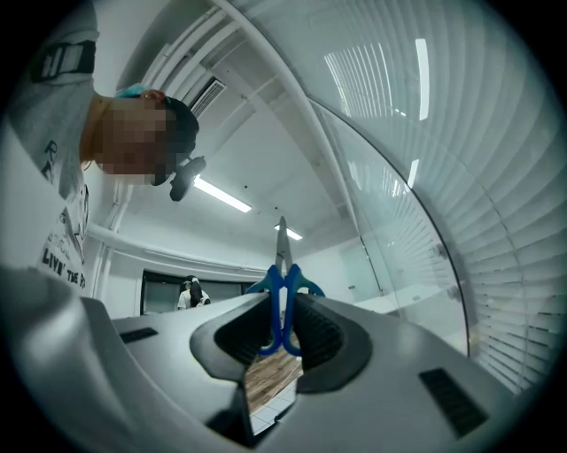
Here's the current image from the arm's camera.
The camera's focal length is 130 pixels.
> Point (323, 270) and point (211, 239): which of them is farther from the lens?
point (323, 270)
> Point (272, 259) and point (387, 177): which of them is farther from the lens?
point (272, 259)
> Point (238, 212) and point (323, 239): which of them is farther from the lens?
point (323, 239)
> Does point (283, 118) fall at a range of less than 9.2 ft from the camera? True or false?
true
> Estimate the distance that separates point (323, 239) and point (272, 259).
7.0 ft
